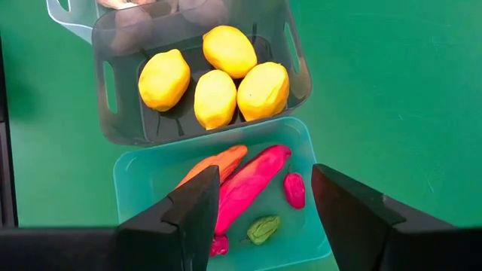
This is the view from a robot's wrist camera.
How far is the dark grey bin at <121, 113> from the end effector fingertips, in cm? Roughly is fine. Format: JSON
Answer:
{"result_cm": 22}
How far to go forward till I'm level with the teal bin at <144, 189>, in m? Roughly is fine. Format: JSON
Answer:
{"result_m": 0.14}
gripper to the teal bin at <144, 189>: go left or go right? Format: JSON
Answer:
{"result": "left"}
